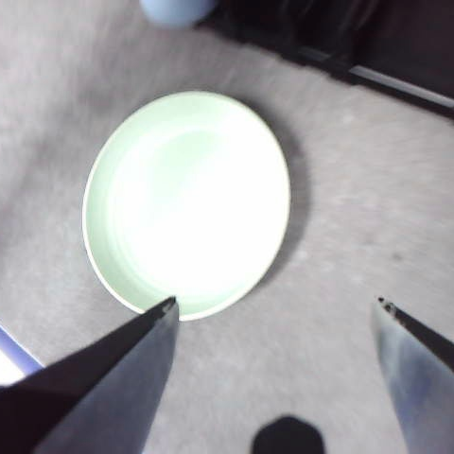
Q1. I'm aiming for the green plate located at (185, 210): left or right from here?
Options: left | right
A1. left

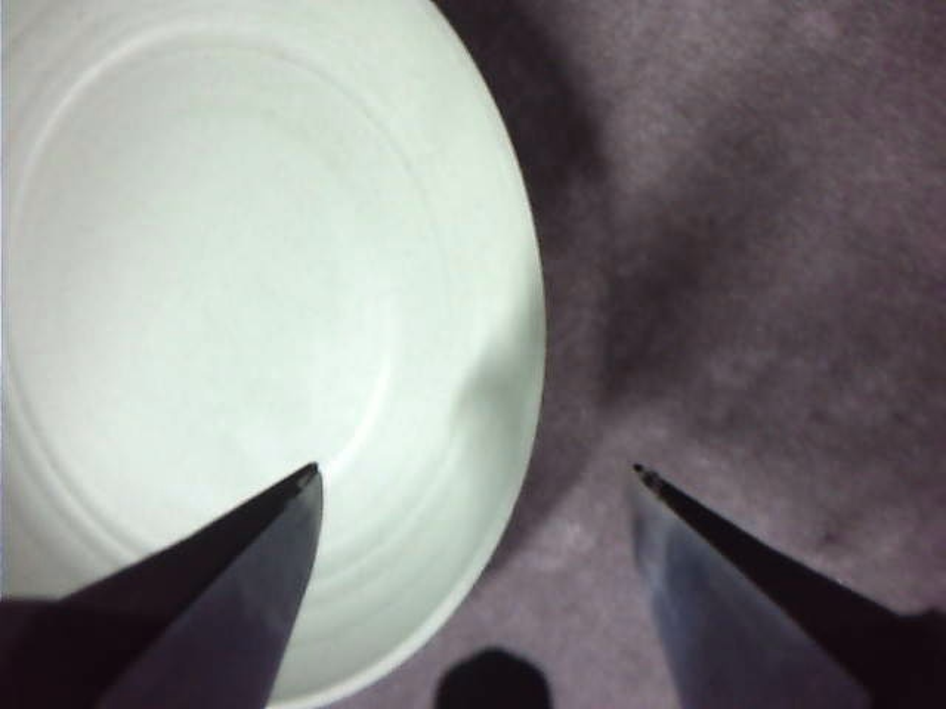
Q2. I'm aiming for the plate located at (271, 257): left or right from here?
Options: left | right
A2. left

